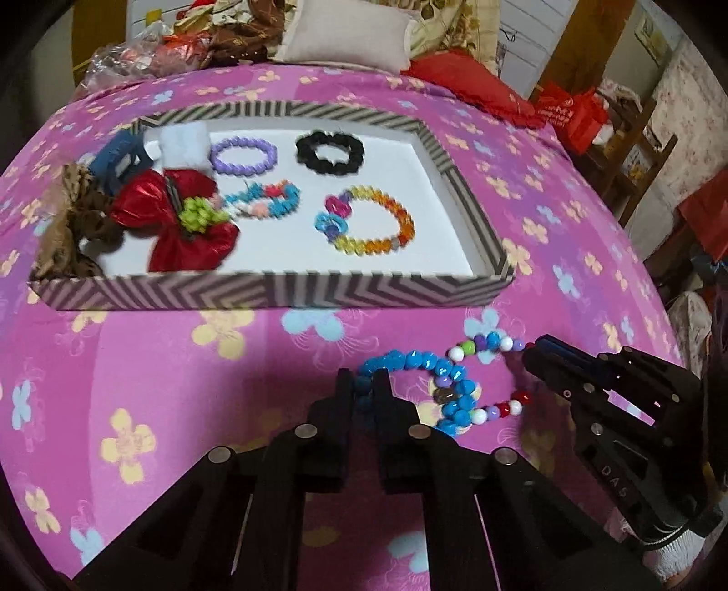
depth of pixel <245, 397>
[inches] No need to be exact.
5 inches
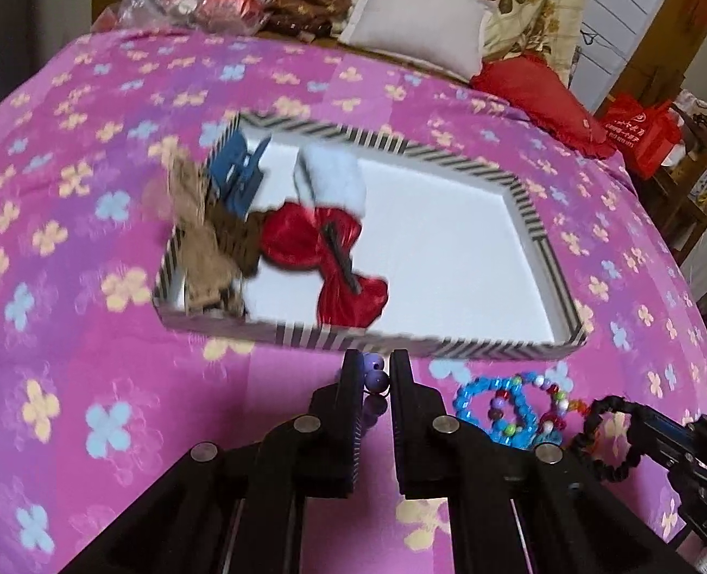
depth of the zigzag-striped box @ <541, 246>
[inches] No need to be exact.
12 inches
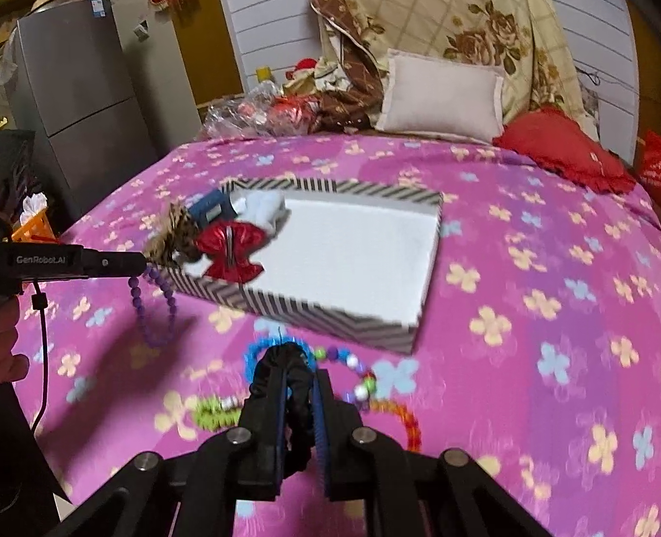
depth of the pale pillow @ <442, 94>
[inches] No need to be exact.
31 inches
